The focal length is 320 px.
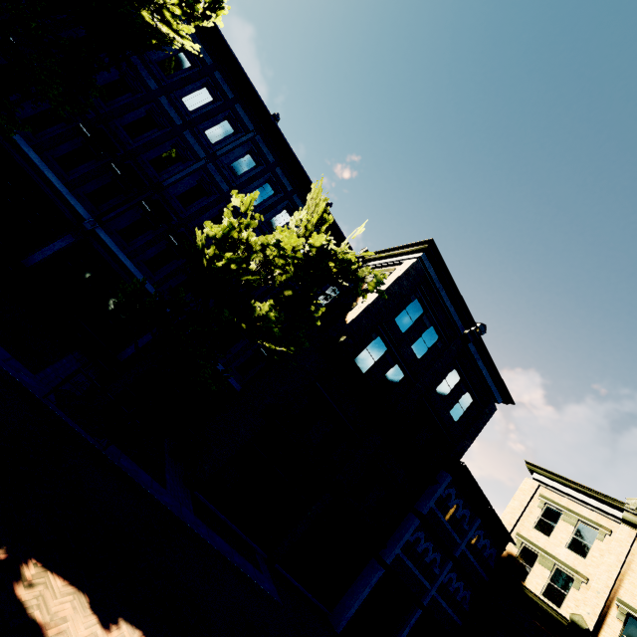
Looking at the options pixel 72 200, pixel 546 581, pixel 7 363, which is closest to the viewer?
pixel 7 363

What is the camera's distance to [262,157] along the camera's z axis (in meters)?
16.5

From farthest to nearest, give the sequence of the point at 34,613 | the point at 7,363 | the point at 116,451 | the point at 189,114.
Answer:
the point at 189,114 > the point at 116,451 > the point at 7,363 > the point at 34,613

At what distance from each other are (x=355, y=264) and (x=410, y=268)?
20.7 feet

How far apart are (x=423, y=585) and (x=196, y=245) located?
65.3 ft

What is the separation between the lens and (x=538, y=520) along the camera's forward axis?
66.4 feet

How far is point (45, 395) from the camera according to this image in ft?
25.6

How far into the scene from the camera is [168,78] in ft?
47.5

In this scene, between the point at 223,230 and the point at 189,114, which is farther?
the point at 189,114

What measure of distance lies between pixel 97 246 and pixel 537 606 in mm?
28150

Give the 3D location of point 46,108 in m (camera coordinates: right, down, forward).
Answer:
(-10.80, -8.31, 12.63)

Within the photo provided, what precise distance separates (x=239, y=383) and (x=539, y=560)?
2017cm

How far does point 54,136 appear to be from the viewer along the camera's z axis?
12.7 m

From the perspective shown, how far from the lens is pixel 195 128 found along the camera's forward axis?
15125mm

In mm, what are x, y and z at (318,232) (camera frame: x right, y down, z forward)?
(-17, -2957, 10938)

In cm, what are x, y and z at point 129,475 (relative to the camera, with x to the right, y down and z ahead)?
(-510, 424, 862)

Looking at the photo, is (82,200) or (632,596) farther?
(632,596)

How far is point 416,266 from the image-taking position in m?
15.9

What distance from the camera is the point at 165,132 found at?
567 inches

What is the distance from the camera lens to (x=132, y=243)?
1417cm

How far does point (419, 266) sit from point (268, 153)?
32.0 feet

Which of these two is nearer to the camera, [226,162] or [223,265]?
[223,265]

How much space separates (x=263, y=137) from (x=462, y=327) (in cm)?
1462
